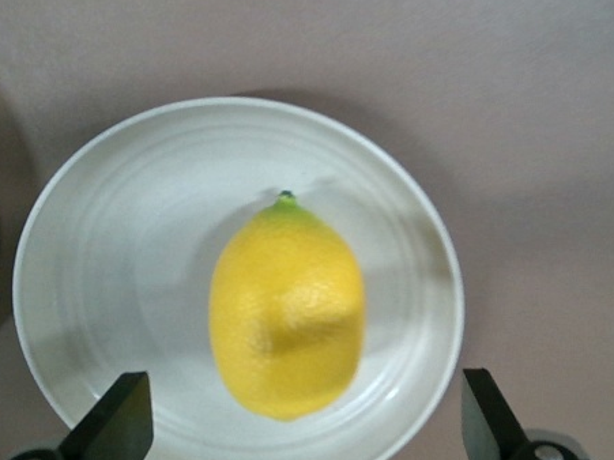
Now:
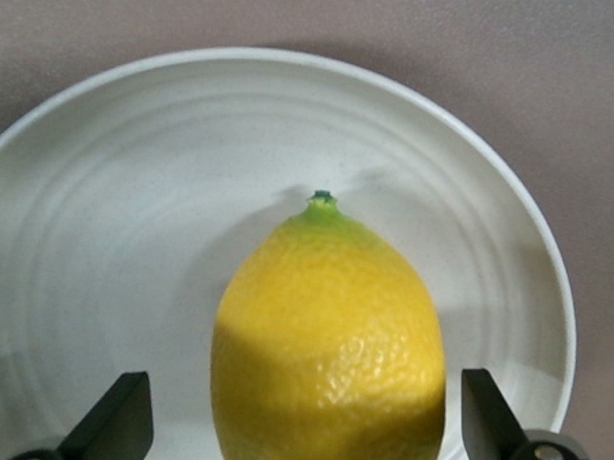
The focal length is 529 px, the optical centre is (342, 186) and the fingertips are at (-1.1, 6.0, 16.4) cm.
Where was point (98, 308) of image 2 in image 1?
[133, 272]
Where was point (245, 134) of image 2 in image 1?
[237, 151]
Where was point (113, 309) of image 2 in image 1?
[143, 273]
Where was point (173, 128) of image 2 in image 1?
[188, 147]
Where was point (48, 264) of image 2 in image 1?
[99, 240]
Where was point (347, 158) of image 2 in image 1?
[308, 169]
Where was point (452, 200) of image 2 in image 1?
[379, 199]
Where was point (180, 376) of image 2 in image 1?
[188, 322]
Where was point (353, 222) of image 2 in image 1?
[306, 211]
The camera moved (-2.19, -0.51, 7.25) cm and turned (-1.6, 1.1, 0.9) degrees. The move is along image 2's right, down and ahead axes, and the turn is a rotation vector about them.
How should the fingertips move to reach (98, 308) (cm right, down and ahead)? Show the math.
Match in image 1: (133, 272)
Lens distortion: small
With the camera's turn undone = (133, 272) rotated by (1.6, -1.1, -0.9) degrees = (123, 261)
Shift in y = 261 - 308 = -47 px
Pixels from centre = 261 - 186 = 75 px
Depth = (focal length * move down - pixels from centre * move ahead) / shift = (529 * (-0.51) - 75 * 7.25) / (-47) = (-269.79 - 543.75) / (-47) = -813.54 / (-47) = 17.3 cm
Right of the camera = (x - centre x) * depth / focal length = (98 - 342) * 17.3 / 529 = -8.0 cm
Down from the camera = (y - centre y) * depth / focal length = (308 - 186) * 17.3 / 529 = 4.0 cm
From the fingertips = (right, down, depth) - fingertips = (-8.0, 4.0, 17.3) - (-1.1, 6.0, 16.4) = (-6.9, -2.0, 0.9) cm
Between the fingers? no
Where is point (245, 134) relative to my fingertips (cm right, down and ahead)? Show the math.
Match in image 1: (237, 151)
Lens distortion: small
With the camera's turn undone = (237, 151) rotated by (1.6, -1.1, -0.9) degrees = (226, 138)
Shift in x = 226 - 245 = -19 px
Pixels from centre = 226 - 342 = -116 px
Depth = (focal length * move right - pixels from centre * move ahead) / shift = (529 * (-2.19) - (-116) * 7.25) / (-19) = (-1158.51 - (-841)) / (-19) = -317.51 / (-19) = 16.7 cm
Right of the camera = (x - centre x) * depth / focal length = (245 - 342) * 16.7 / 529 = -3.1 cm
Down from the camera = (y - centre y) * depth / focal length = (134 - 186) * 16.7 / 529 = -1.6 cm
From the fingertips = (right, down, depth) - fingertips = (-3.1, -1.6, 16.7) - (-1.1, 6.0, 16.4) = (-2.0, -7.6, 0.3) cm
Between the fingers? no
